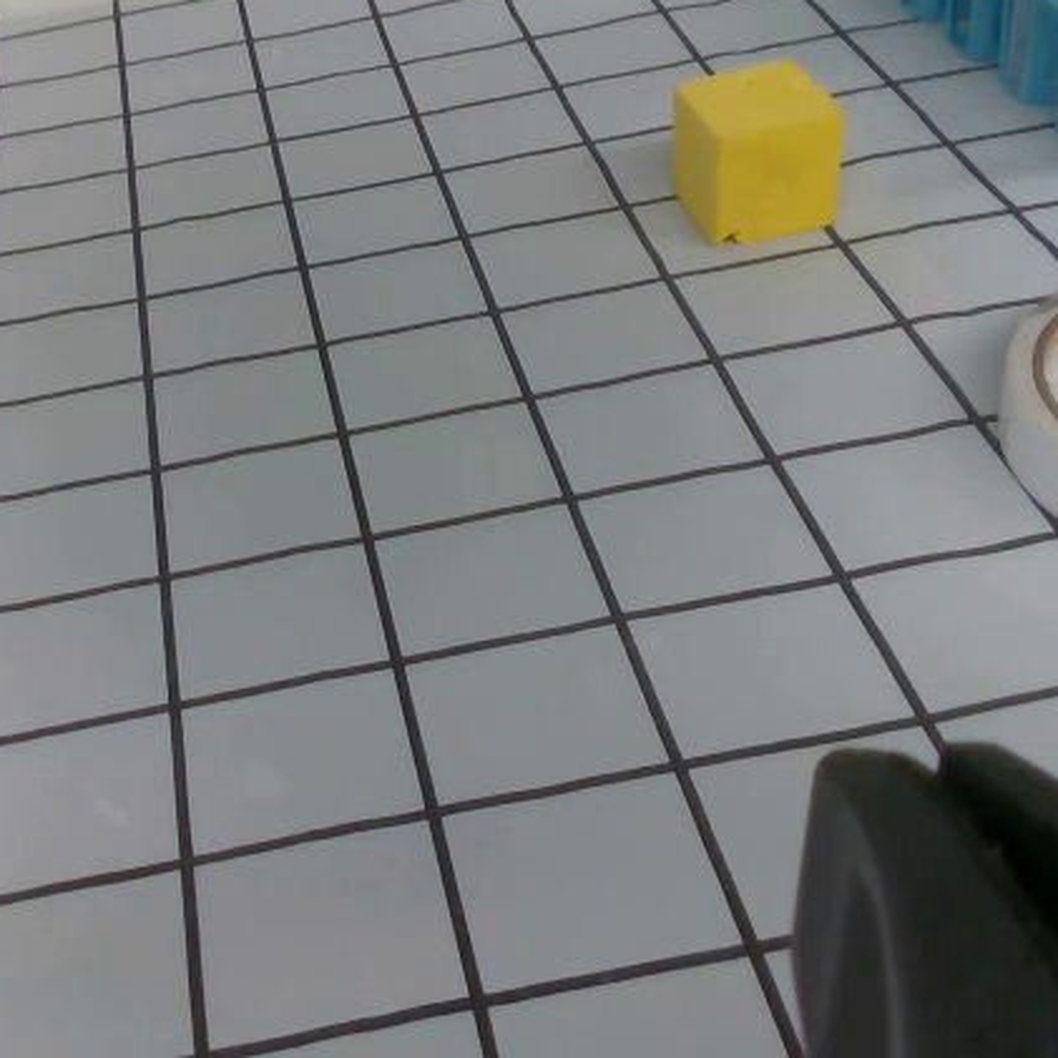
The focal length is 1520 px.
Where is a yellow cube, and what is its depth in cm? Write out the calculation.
Pixel: (762, 129)
Endpoints: (754, 67), (764, 238)
Span in the image = sqrt((764 - 754)**2 + (238 - 67)**2) = 171 px
Actual span ~ 5.0 cm
Depth = focal length * actual span / span in the image = 1520 * 5.0 / 171 = 44.4 cm
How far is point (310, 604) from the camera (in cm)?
36.4
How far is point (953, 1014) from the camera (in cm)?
7.6
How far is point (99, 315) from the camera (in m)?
0.475
